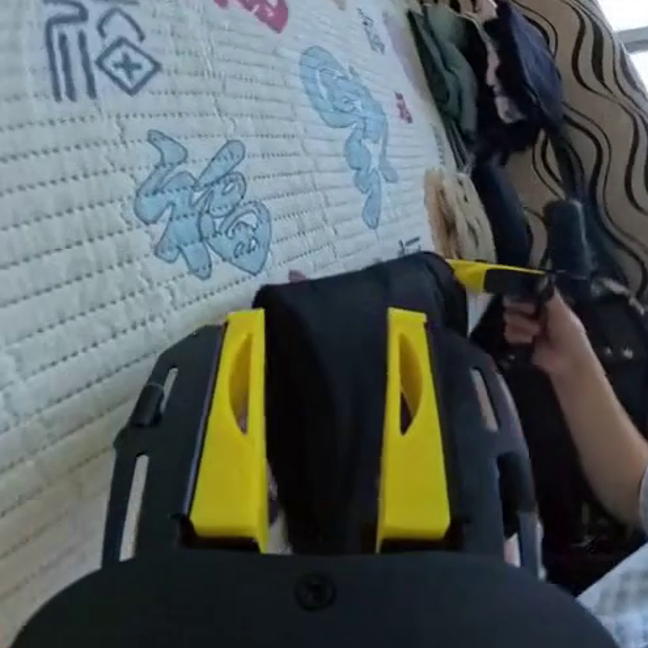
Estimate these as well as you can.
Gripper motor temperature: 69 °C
From the camera, how far is the spot located at (x=339, y=420)? Answer in cm. Digits only. -> 26.2
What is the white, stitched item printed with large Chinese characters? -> A quilted bed cover
Measure how far the spot located at (x=608, y=119) and the spot located at (x=339, y=420) are from each other. Answer in cm. Digits only. -> 142.9
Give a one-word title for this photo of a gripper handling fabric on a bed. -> Laundry
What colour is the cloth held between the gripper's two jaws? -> Black
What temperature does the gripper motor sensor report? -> 69 °C
From where the camera is, is point (x=126, y=344) the more distant one compared to the big white quilt located at (x=18, y=186)? Write 1 for yes and 0 for no. -> 1
